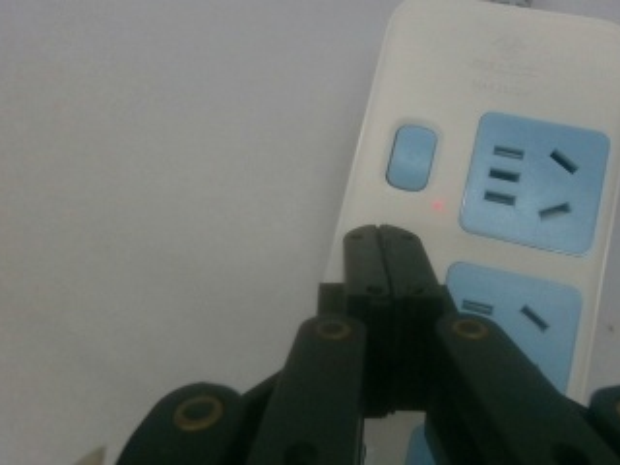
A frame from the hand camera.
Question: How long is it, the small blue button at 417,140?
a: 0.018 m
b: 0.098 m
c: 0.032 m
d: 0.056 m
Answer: a

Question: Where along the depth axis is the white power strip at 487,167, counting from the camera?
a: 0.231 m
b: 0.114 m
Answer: b

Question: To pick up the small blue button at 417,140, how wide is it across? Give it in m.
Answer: 0.011 m.

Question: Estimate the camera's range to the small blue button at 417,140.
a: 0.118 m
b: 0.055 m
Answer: a

